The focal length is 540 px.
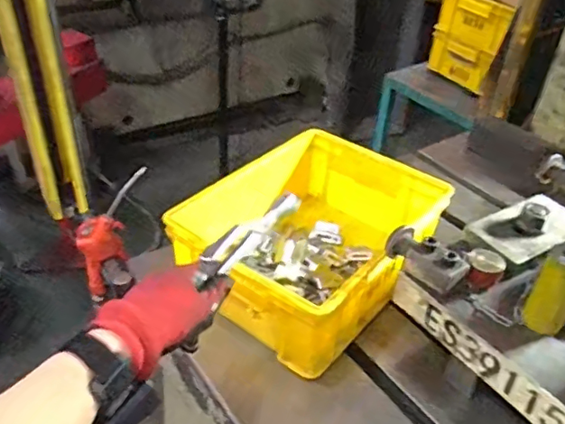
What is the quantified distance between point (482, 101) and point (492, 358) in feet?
3.385

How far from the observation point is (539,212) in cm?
67.2

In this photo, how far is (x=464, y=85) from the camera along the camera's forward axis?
159.3 centimetres

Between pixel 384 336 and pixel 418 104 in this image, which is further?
pixel 418 104

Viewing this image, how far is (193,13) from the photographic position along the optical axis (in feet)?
8.623

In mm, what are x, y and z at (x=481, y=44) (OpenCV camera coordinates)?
(556, -468, 1522)

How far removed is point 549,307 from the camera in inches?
22.42

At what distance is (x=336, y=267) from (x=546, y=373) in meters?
0.324

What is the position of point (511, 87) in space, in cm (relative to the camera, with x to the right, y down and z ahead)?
(54.2, -29.4, 129.0)

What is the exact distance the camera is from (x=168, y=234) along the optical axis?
720mm

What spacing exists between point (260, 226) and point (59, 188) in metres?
0.346

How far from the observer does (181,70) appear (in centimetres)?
279.5

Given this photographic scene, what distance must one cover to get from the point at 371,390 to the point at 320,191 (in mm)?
382

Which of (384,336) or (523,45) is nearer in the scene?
(384,336)

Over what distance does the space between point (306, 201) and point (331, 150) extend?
0.103m

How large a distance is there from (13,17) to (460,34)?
4.180 ft

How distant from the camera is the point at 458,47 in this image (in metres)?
1.587

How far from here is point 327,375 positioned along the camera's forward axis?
670 mm

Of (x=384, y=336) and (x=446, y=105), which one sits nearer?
(x=384, y=336)

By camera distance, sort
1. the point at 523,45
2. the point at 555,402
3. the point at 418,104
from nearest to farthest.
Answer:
the point at 555,402 → the point at 523,45 → the point at 418,104

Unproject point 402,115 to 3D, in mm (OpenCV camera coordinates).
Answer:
(388, -315, 1770)

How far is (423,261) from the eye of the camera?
601mm

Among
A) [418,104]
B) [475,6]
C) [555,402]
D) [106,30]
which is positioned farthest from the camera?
[106,30]
